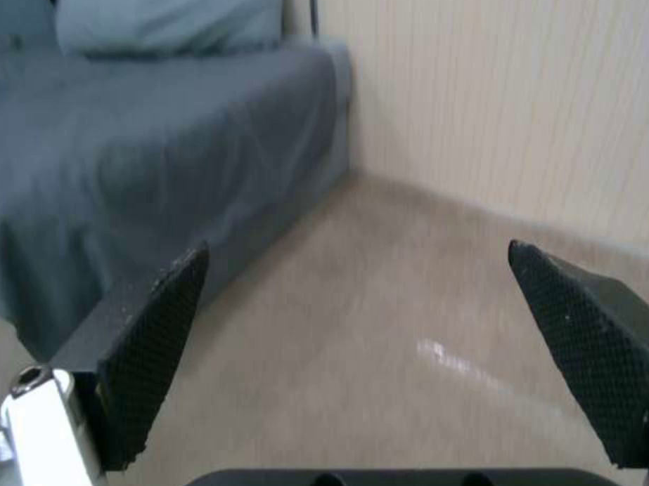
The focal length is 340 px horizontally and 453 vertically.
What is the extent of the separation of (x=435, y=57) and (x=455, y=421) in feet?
1.837

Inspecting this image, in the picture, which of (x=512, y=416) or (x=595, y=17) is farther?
(x=595, y=17)

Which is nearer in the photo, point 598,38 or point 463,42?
point 598,38

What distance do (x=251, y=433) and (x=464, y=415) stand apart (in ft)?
0.912

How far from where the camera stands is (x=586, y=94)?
0.594 meters

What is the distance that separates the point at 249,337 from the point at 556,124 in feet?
2.076

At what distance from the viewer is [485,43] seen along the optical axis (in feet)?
2.155

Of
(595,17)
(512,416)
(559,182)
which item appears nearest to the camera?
(512,416)

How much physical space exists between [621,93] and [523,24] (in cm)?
18.4

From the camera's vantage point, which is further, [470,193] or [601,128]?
[470,193]

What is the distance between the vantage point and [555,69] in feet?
1.985

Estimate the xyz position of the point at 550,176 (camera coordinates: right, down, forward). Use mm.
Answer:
(455, -100, 678)

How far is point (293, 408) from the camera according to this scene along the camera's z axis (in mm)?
463

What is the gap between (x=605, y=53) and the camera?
1.861ft

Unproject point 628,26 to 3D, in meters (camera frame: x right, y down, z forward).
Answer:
(0.502, -0.269, 0.554)

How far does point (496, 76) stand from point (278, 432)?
0.626m

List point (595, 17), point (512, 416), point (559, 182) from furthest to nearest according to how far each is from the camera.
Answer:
point (559, 182), point (595, 17), point (512, 416)

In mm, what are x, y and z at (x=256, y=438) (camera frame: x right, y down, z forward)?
(-87, 188, 438)

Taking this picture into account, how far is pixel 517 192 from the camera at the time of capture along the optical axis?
0.728 metres

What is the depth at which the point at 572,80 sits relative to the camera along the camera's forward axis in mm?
597

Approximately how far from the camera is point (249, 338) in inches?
21.96

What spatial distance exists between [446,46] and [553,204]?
1.086 ft

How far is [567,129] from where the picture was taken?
62.9cm
